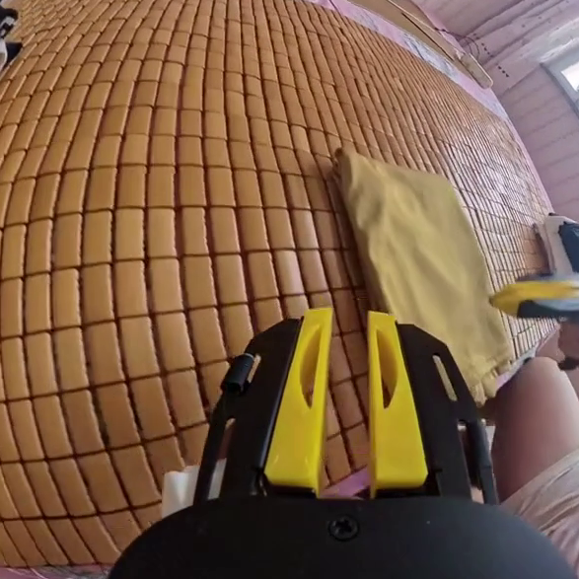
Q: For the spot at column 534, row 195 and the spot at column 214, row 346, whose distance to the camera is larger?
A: spot at column 534, row 195
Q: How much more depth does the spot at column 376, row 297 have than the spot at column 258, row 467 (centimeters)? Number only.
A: 19.6
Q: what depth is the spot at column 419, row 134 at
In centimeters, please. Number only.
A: 41.8
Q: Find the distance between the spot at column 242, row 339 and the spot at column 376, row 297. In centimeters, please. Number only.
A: 13.2
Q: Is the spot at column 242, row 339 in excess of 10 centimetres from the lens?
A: Yes
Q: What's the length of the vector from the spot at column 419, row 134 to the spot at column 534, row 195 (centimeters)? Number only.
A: 67.9
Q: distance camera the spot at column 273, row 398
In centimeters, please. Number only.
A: 7.9
